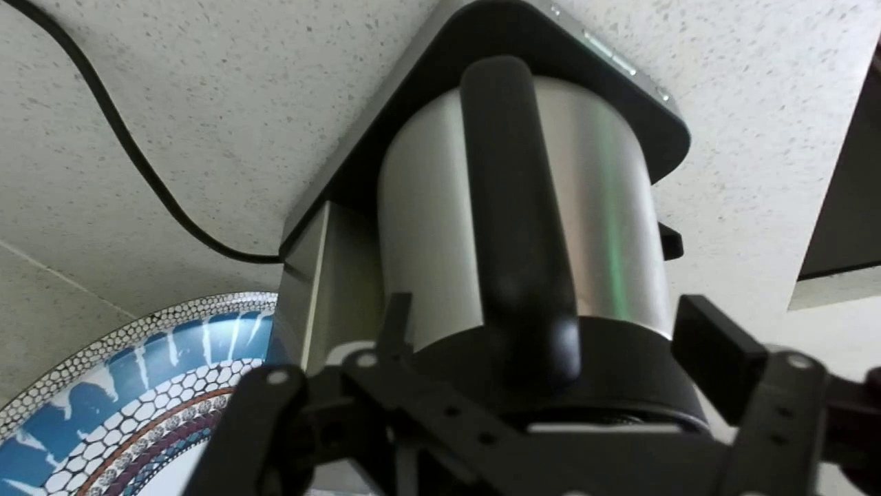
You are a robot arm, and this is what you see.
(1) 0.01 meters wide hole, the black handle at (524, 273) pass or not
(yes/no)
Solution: No.
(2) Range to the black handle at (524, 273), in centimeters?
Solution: 14.7
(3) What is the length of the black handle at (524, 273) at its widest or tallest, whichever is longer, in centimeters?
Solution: 11.9
